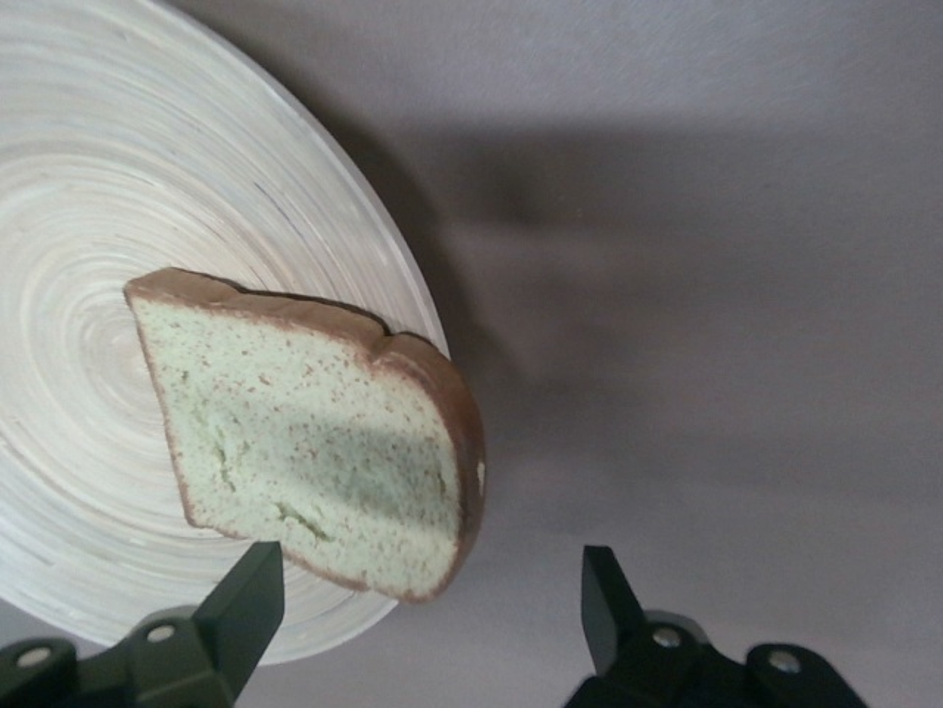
Q: Check whether the plate at (133, 221) lies right of the TCP. Answer yes or no.
A: No.
Q: If I want the fingers aimed exactly at the bread at (317, 450), how do I shift them without going forward (metres)? Count right and up as positive.
A: [-0.046, 0.020]
Q: From the tips of the fingers, how far forward along the approach axis is the bread at (317, 450) (metres)?
A: 0.047
Q: would 0.04 m of forward travel leave the gripper short of the plate at (133, 221)
Answer yes or no.
A: Yes.
